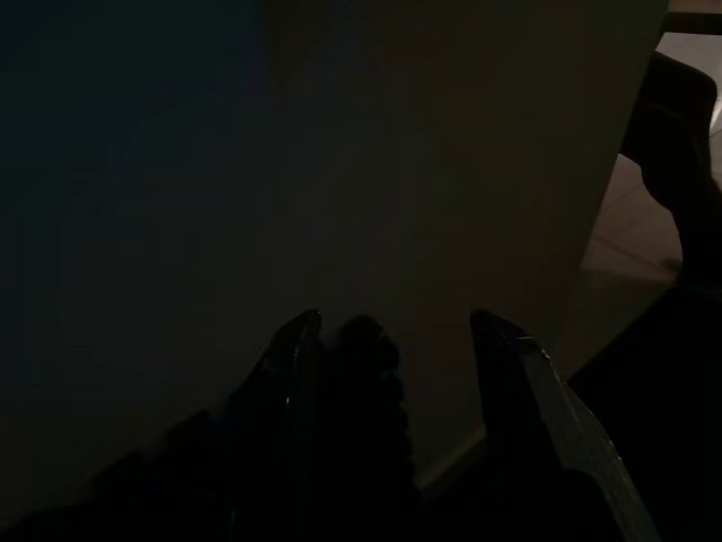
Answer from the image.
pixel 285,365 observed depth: 3.3 in
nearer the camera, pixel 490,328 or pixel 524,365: Pixel 524,365
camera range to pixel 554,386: 3.0 in
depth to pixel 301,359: 3.4 in
